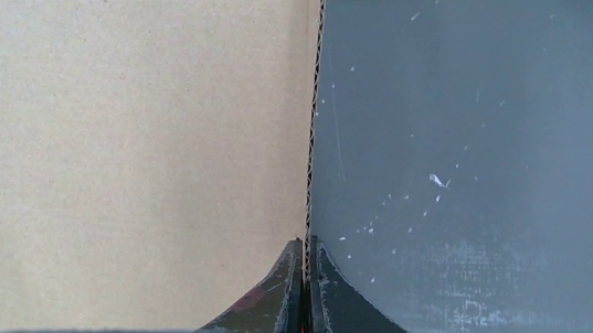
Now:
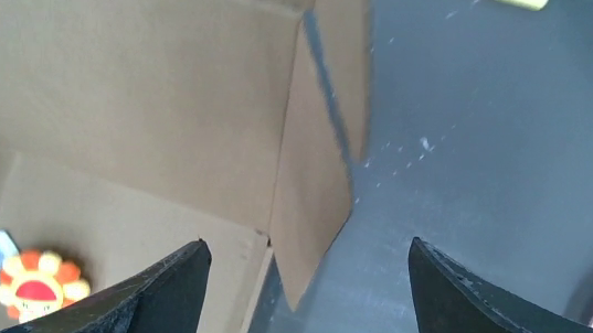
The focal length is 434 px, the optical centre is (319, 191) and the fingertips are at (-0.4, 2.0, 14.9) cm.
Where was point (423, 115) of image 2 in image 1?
[422, 146]
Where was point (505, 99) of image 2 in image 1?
[520, 94]
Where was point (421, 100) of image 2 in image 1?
[413, 129]
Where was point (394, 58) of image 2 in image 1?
[363, 89]
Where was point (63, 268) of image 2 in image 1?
out of view
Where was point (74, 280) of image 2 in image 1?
out of view
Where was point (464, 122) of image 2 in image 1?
[478, 139]
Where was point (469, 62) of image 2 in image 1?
[458, 63]
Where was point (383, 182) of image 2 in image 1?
[399, 246]
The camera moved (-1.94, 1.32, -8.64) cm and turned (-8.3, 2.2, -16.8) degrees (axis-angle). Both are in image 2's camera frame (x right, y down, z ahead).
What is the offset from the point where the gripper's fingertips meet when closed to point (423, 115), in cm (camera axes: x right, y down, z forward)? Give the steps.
Same point in image 1: (422, 146)
Lens distortion: small
With the camera's turn undone = (422, 146) rotated by (8.3, -2.2, 16.8) degrees = (425, 113)
Shift in x = 425 - 423 = 2 px, too small to triangulate
Estimated depth ~ 34.3 cm
Right of the camera = (x - centre x) * depth / focal length = (423 - 319) * 34.3 / 434 = 8.2 cm
Down from the camera = (y - centre y) * depth / focal length = (115 - 191) * 34.3 / 434 = -6.0 cm
From the fingertips = (right, down, depth) - fingertips = (8.2, -6.0, 34.3) - (-0.4, 2.0, 14.9) = (8.6, -8.0, 19.4) cm
Between the fingers? no
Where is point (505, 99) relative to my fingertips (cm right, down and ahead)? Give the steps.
Same point in image 1: (520, 94)
Lens distortion: small
With the camera's turn undone = (520, 94) rotated by (8.3, -2.2, 16.8) degrees = (535, 91)
Shift in x = 535 - 505 = 30 px
Pixels from centre = 535 - 319 = 216 px
Depth = (focal length * move right - pixels from centre * move ahead) / shift = (434 * (-1.94) - 216 * (-8.64)) / 30 = (-841.96 - (-1866.24)) / 30 = 1024.28 / 30 = 34.1 cm
Right of the camera = (x - centre x) * depth / focal length = (505 - 319) * 34.1 / 434 = 14.6 cm
Down from the camera = (y - centre y) * depth / focal length = (99 - 191) * 34.1 / 434 = -7.2 cm
From the fingertips = (right, down, depth) - fingertips = (14.6, -7.2, 34.1) - (-0.4, 2.0, 14.9) = (15.0, -9.2, 19.2) cm
Between the fingers? no
